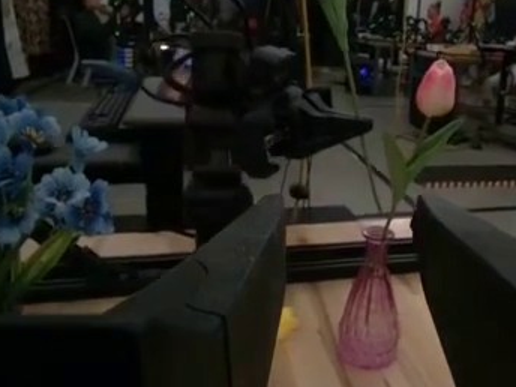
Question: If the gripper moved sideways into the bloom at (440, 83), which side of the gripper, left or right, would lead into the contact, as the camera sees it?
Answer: Right.

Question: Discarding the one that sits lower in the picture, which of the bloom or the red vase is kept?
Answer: The bloom.

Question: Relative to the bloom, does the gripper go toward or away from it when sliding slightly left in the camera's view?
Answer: Away from.

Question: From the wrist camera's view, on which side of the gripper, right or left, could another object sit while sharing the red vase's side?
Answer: Right.

